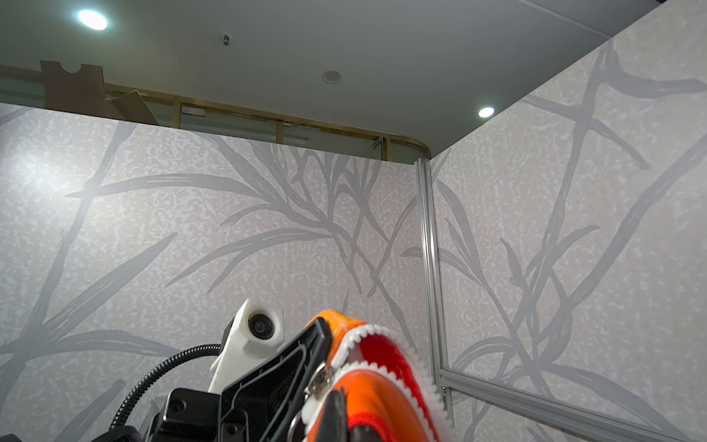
How much distance separates the camera from the white zipper at (390,345)? 0.11 m
How much distance separates the camera from the spot at (284,75)? 2.17 m
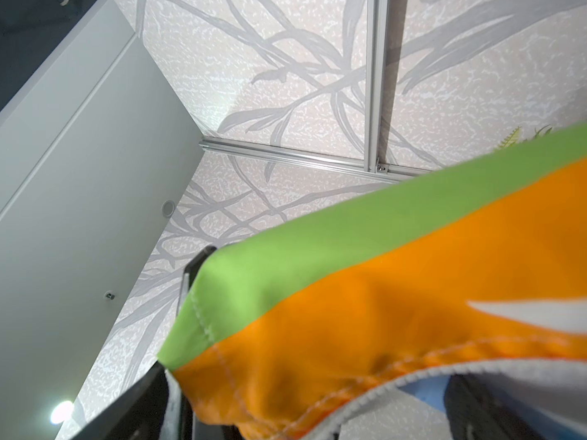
How much distance separates the camera from the spot at (490,51)? 0.44 m
How much distance separates the camera from the spot at (310,94)? 0.64 m
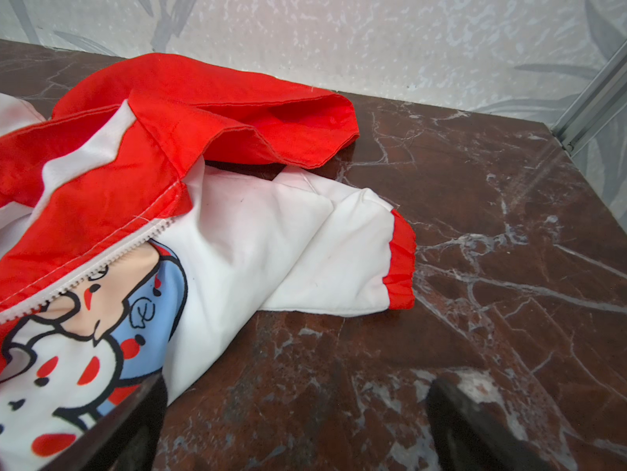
How much distance separates the camera from the white sleeve at (333,261)? 0.17 m
How much distance separates the camera from the spot at (3,433)? 0.10 m
